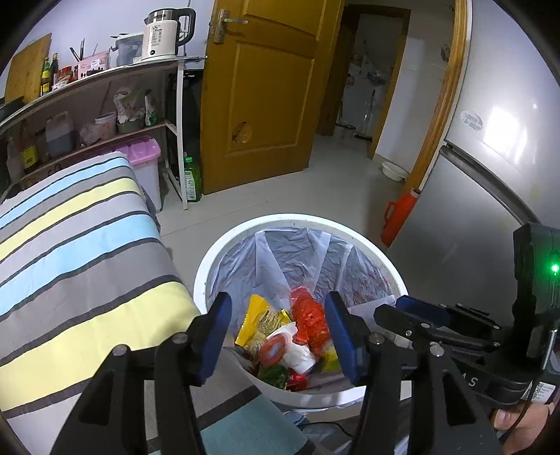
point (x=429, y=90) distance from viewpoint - 127.1 centimeters.
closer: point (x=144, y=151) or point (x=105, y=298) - Point (x=105, y=298).
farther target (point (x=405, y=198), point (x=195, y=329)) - Point (x=405, y=198).
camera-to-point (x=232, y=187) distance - 121.3 centimeters.
